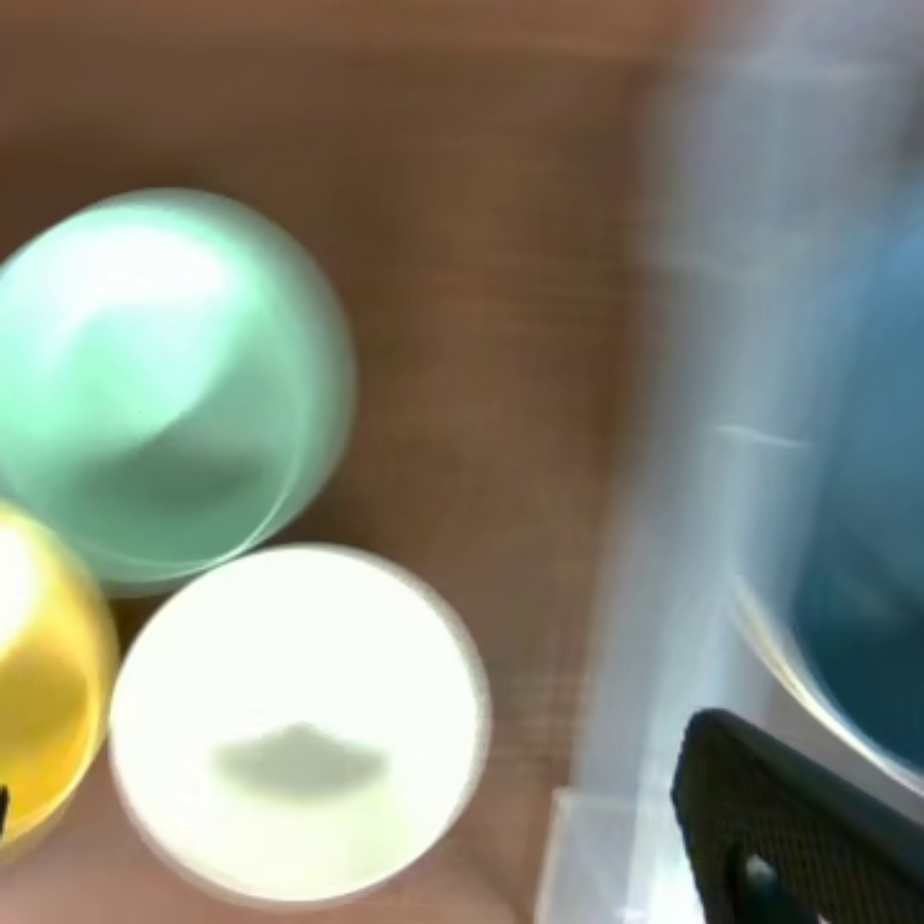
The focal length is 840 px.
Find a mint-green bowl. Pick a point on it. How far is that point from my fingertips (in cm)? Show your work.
Where the fingertips would meet: pixel (337, 758), depth ≈ 9.5 cm
Mint-green bowl: pixel (147, 381), depth ≈ 31.7 cm
Ahead = object depth − fingertip depth = 31.7 − 9.5 = 22.2 cm
Right of the fingertips ≈ -7.5 cm
Down from the fingertips ≈ -6.5 cm
Straight-line distance = √(ahead² + right² + down²) = √(22.2² + (-7.5)² + (-6.5)²) = 24.3 cm
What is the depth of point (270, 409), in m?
0.316
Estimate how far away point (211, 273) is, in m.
0.299
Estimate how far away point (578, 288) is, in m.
0.315
